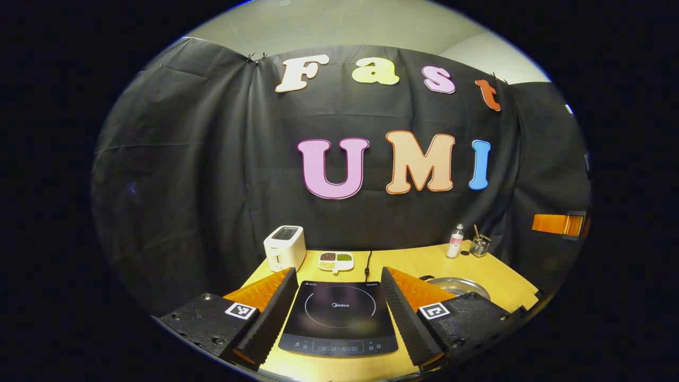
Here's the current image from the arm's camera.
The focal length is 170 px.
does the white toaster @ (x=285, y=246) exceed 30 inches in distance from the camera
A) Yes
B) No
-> B
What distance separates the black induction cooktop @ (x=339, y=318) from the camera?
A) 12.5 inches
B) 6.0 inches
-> A
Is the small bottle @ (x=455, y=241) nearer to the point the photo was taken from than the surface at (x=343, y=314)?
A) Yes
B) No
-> B
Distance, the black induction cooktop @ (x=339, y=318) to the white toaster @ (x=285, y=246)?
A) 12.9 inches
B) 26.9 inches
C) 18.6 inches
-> A
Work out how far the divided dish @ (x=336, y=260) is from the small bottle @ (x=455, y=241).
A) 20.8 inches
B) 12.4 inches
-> A
